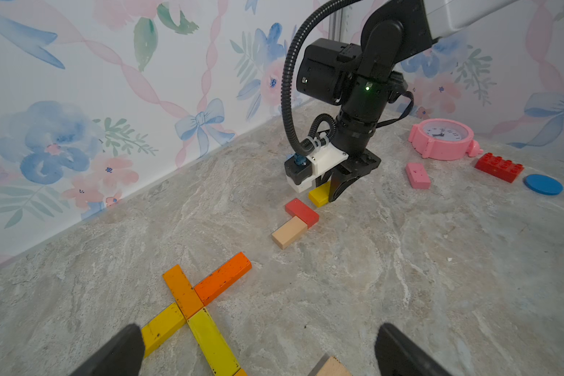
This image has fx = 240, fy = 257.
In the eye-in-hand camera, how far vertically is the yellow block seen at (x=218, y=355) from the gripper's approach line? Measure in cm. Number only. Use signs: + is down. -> 21.0
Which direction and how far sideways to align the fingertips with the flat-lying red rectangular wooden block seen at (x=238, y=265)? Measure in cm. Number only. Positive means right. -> -3.6
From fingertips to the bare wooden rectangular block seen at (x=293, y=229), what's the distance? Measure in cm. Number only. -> 33.1
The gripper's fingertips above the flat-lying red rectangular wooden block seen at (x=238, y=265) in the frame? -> no
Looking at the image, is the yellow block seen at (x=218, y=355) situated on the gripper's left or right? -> left
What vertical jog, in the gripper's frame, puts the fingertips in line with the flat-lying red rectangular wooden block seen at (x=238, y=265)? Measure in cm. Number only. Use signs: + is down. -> 17.9
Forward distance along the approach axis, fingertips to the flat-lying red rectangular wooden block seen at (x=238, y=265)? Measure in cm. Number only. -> 23.1
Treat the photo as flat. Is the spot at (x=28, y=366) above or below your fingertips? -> below
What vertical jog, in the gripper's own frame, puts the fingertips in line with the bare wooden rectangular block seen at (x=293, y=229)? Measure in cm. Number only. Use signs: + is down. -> 15.4
